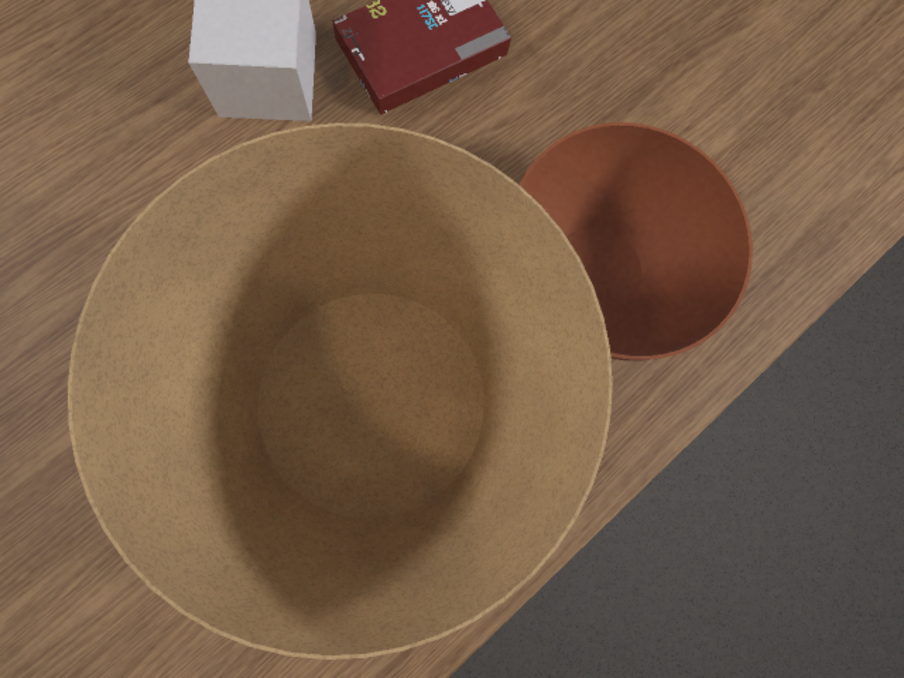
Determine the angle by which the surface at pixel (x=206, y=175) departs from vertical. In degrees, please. About 3 degrees
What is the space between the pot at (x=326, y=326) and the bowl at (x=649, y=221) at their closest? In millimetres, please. About 19 mm
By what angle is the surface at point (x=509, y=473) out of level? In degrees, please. About 78 degrees
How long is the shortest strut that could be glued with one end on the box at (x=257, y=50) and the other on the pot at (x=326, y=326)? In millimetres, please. About 130 mm
